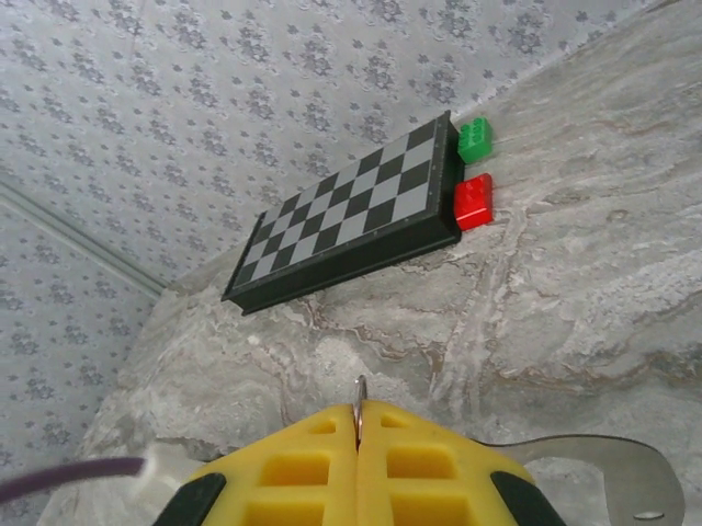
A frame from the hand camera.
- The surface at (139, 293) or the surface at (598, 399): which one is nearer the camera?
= surface at (598, 399)
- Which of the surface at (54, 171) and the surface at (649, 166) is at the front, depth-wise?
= surface at (649, 166)
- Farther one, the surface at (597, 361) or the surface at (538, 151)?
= surface at (538, 151)
